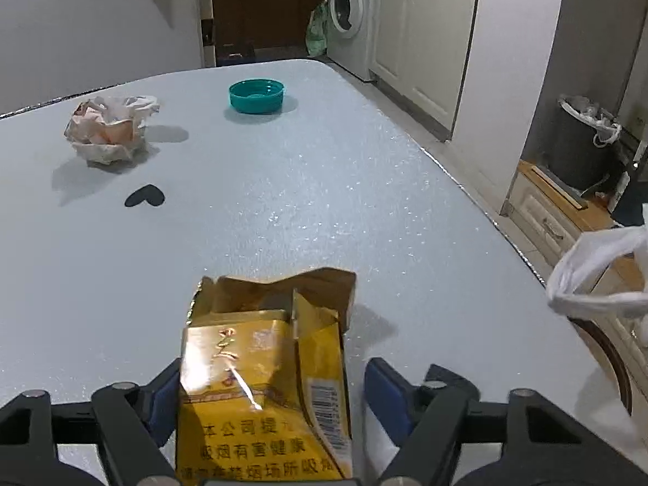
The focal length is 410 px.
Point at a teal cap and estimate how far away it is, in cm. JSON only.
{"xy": [257, 96], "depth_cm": 35.2}
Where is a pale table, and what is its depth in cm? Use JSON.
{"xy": [336, 200], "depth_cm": 25.1}
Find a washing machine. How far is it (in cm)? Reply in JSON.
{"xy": [352, 16], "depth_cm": 216.5}
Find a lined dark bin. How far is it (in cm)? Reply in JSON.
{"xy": [584, 145], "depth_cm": 103.3}
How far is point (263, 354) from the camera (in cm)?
12.6
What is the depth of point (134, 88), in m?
0.402
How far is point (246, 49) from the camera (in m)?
2.214
